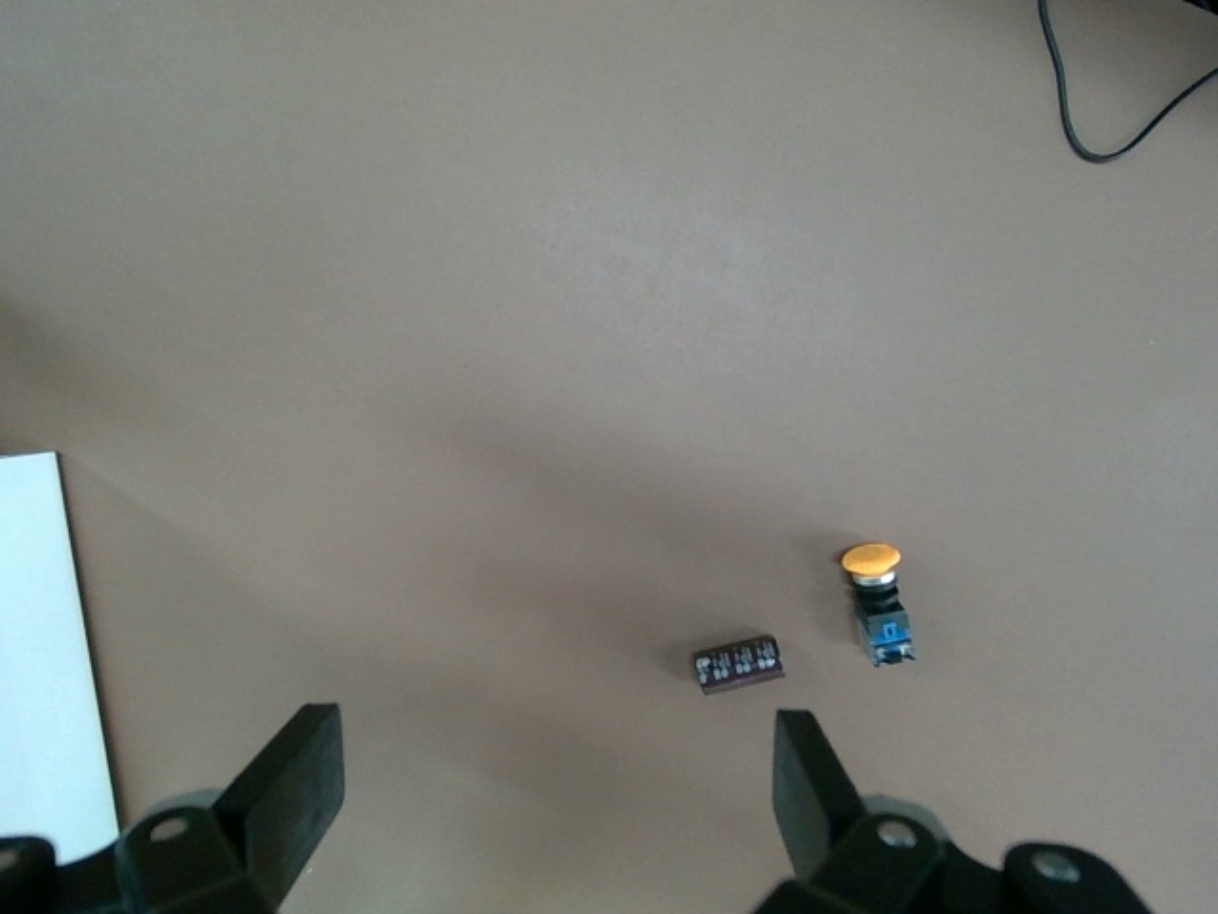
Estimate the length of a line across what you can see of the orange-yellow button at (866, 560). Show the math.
True span ≈ 3.8 cm
Edge pixels: (842, 560), (899, 560)
Span in the image = 899 - 842 = 57 px
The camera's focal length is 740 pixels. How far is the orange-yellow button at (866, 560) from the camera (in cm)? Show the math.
Depth = focal length · true span / span in the image = 740 · 3.8 / 57 = 49.3 cm
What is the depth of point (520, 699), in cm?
57.4
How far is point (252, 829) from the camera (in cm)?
11.3
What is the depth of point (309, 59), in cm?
52.0
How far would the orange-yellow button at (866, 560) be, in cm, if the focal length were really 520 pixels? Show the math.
Depth = focal length · true span / span in the image = 520 · 3.8 / 57 = 34.7 cm
